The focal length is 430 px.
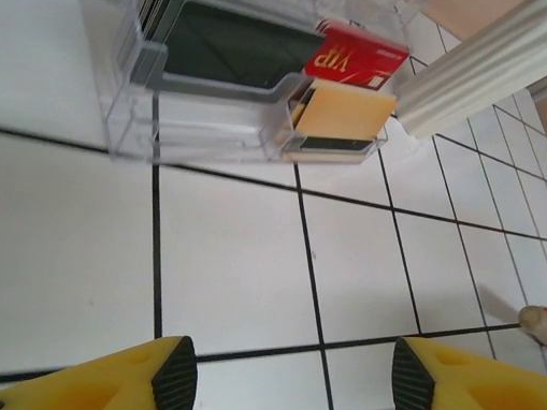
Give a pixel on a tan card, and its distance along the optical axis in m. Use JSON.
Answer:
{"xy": [340, 114], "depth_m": 0.277}

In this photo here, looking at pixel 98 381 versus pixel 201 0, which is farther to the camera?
pixel 201 0

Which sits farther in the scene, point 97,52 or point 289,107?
point 289,107

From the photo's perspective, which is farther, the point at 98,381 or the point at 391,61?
the point at 391,61

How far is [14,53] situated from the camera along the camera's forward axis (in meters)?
0.200

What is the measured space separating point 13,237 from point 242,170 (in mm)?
126

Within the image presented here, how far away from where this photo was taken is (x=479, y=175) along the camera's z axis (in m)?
0.474

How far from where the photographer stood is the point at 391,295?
0.303 metres

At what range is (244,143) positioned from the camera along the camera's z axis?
264mm

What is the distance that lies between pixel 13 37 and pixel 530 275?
1.671 feet

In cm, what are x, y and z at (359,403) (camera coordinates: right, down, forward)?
(5.1, 11.7, 24.9)

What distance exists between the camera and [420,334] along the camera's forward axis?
307 millimetres

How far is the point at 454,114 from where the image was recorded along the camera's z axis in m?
0.374

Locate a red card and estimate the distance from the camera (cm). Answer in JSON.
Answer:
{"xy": [354, 52], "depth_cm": 25.8}

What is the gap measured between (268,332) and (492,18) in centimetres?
61.8

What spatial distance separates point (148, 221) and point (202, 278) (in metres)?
0.039

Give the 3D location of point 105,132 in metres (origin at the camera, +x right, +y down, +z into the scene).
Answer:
(-0.083, -0.036, 0.213)

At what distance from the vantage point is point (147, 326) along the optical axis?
0.629 feet

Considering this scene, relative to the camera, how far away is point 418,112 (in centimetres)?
38.6
